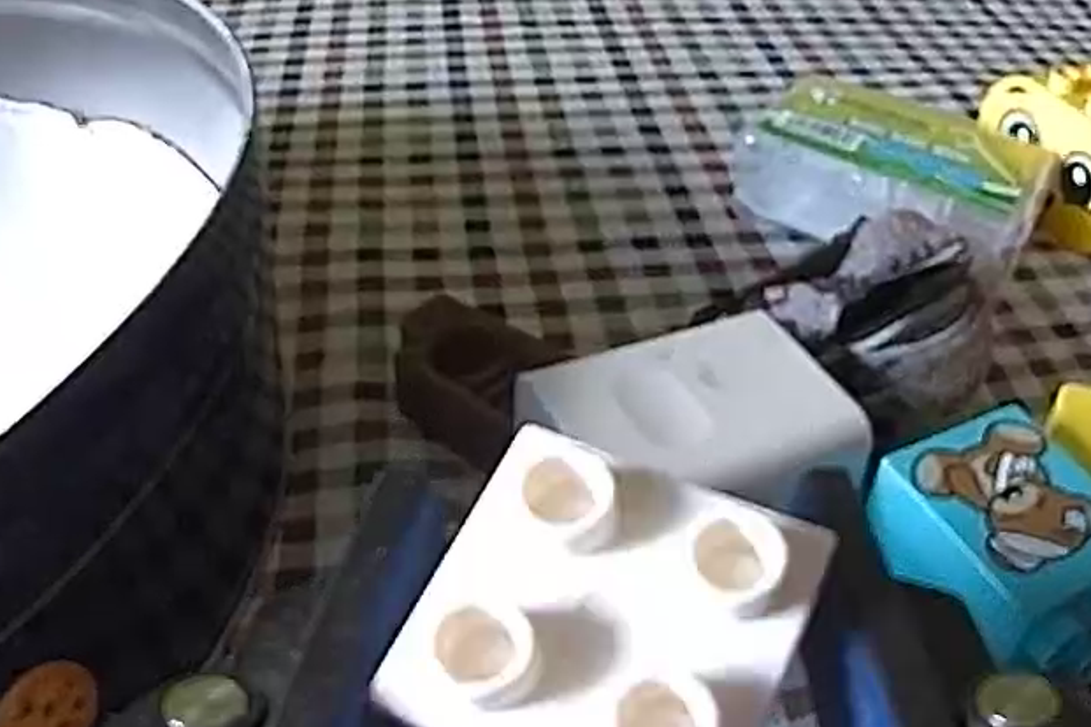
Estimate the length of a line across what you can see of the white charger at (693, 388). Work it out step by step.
Physical size: about 4.9 cm
Endpoints: (584, 357), (872, 440)
Size in the image = sqrt((872 - 584)^2 + (440 - 357)^2) = 300 px
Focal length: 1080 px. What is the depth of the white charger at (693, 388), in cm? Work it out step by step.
Depth = focal length * physical size / size in the image = 1080 * 4.9 / 300 = 17.6 cm
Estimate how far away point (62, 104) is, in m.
0.276
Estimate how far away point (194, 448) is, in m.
0.149
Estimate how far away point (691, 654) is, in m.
0.083
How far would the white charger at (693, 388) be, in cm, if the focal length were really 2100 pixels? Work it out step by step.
Depth = focal length * physical size / size in the image = 2100 * 4.9 / 300 = 34.3 cm
